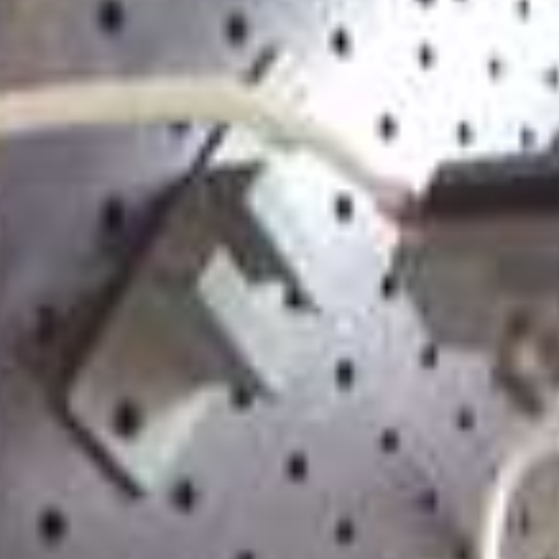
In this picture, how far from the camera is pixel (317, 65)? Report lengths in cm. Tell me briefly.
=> Around 21.5 centimetres.
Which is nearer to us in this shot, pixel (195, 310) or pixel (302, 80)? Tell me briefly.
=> Pixel (195, 310), by the look of it.
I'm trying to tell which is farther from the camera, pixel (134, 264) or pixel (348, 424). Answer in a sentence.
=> Pixel (348, 424) sits farther back.
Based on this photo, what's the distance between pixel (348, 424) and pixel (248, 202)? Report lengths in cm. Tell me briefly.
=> Roughly 7.6 centimetres.
